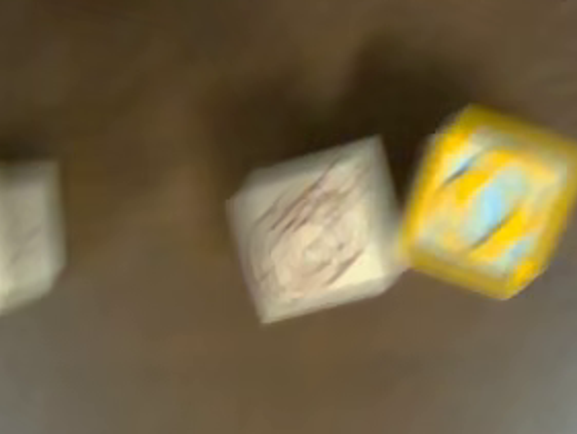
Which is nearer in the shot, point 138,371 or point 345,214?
point 345,214

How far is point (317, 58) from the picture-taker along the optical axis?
6.96 inches

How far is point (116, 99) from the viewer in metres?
0.184

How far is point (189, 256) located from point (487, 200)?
0.083 metres

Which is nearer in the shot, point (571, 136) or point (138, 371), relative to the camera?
point (571, 136)

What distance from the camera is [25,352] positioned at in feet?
0.640

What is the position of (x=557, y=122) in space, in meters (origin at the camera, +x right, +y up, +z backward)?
(0.069, 0.024, -0.171)

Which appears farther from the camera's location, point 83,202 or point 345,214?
point 83,202

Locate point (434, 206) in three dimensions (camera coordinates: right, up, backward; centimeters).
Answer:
(3.2, 0.2, -14.6)

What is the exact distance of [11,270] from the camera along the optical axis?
165 mm

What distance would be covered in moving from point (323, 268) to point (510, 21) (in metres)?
0.081

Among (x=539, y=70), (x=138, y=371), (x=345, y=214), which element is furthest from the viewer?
(x=138, y=371)

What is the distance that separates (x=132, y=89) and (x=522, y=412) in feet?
0.454

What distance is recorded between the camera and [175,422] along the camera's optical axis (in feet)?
0.629

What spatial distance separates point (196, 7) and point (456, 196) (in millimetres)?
87

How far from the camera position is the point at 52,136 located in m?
0.188

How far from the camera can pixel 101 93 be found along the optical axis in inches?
7.28

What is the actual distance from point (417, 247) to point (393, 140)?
1.54 inches

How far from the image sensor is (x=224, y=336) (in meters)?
0.187

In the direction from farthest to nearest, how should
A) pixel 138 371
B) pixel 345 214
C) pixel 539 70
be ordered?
pixel 138 371 → pixel 539 70 → pixel 345 214

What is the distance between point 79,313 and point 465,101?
0.122 m

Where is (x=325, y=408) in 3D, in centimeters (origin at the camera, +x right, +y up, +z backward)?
(1.0, -5.4, -18.6)

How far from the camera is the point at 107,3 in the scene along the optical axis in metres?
0.182
